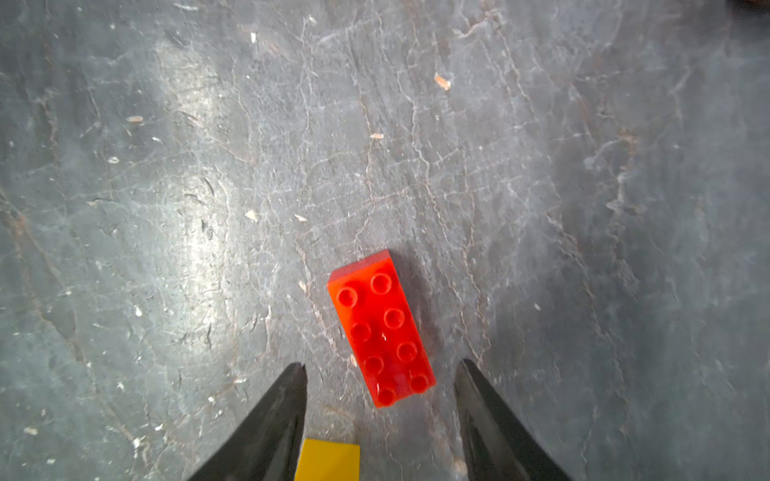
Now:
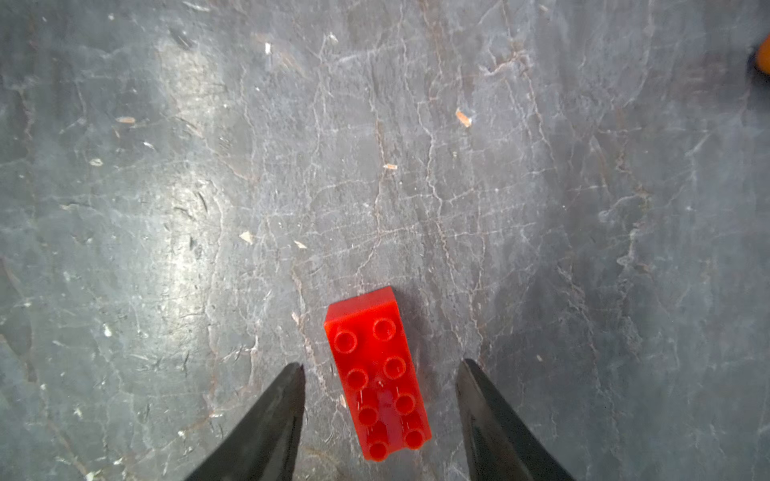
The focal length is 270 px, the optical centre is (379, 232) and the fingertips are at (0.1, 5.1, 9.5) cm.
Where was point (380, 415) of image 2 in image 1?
[385, 363]
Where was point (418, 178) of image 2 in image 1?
[404, 144]
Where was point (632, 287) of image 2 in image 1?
[624, 230]
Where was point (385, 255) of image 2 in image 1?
[380, 221]
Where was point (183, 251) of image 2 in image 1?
[196, 233]
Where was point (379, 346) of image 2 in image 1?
[379, 299]
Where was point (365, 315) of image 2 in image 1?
[364, 273]
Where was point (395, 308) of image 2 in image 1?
[391, 266]
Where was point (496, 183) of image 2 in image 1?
[479, 141]
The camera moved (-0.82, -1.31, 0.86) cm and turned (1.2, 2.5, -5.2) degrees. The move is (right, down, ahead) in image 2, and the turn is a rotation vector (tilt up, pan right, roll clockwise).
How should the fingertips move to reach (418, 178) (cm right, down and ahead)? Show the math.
Same point in image 1: (404, 144)
Lens distortion: small, but non-square pixels can throw off triangulation
Estimated depth ≈ 12.5 cm
Right of the camera ≈ 1.8 cm
Down from the camera ≈ -2.3 cm
Offset = (right, down, depth) − fingertips = (1.8, -2.3, 12.5) − (0.1, 5.1, 9.5) = (1.7, -7.4, 3.0) cm
Between the fingers? no
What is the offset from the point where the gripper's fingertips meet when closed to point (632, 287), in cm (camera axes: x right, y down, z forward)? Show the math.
Same point in image 1: (624, 230)
Lens distortion: small, but non-square pixels can throw off triangulation
Estimated depth ≈ 14.1 cm
Right of the camera ≈ 13.3 cm
Down from the camera ≈ 2.7 cm
Offset = (right, down, depth) − fingertips = (13.3, 2.7, 14.1) − (0.1, 5.1, 9.5) = (13.2, -2.4, 4.6) cm
Between the fingers? no
